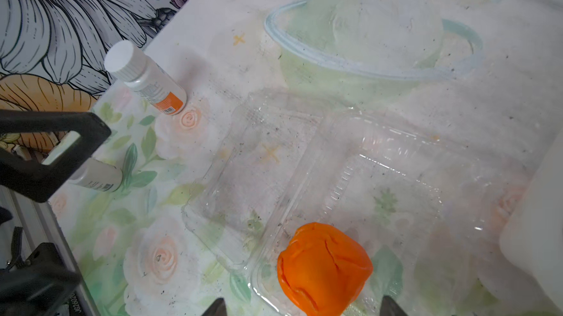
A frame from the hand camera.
**Question:** Lateral offset, tool tip to the bottle at (129, 64)?
**Answer:** 188 mm left

**Question:** How far ahead of the fingertips, along the approach axis, is the bottle at (129, 64)?
**Answer:** 196 mm

**Question:** in the cam frame, jaws up or down toward the bottle at (129, 64)
**Answer:** up

